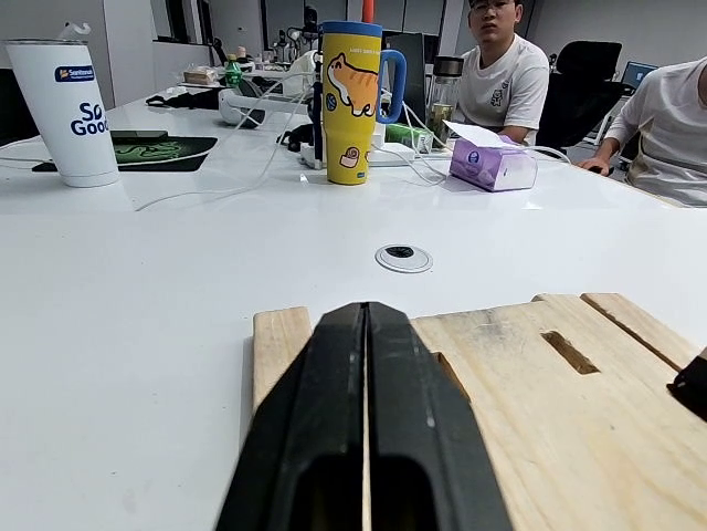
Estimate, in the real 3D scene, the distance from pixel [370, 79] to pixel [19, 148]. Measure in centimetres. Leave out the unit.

65.0

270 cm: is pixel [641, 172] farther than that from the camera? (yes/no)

no

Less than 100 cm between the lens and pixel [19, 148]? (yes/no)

yes

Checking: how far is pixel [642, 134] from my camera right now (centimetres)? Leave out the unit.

116.1

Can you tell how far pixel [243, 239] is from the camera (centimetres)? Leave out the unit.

35.5

